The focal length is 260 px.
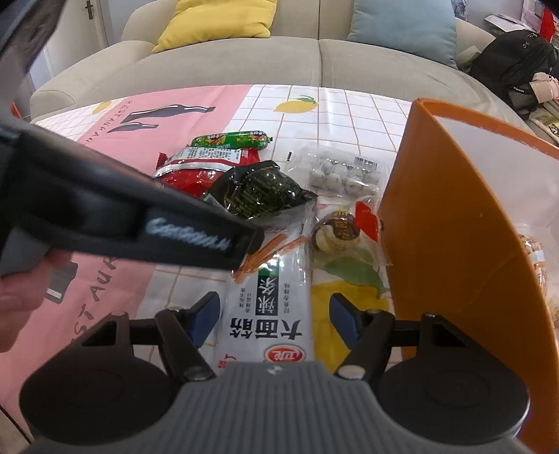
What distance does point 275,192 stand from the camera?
0.21m

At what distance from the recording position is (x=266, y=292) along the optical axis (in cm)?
17.0

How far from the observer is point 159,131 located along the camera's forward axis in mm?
332

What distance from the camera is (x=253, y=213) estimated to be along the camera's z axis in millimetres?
208

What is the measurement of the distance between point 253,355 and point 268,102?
36.9cm

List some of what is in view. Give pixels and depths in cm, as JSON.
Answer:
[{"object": "long white packet", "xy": [269, 307], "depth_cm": 16.3}, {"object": "orange box", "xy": [447, 224], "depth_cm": 10.8}]

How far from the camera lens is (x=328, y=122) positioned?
13.19 inches

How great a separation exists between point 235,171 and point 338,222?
0.333 ft

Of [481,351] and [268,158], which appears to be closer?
[481,351]

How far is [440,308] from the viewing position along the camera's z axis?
0.11 metres

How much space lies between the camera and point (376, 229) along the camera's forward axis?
16.9 cm

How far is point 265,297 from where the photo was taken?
0.553 ft

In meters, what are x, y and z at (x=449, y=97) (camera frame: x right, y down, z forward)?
(0.414, -0.329, 0.458)

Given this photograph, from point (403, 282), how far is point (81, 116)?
68.2 cm

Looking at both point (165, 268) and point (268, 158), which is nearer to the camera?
point (165, 268)

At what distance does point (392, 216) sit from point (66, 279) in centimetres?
28.4

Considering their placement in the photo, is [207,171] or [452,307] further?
[207,171]

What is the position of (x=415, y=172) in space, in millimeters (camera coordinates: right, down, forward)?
(84, -38, 139)
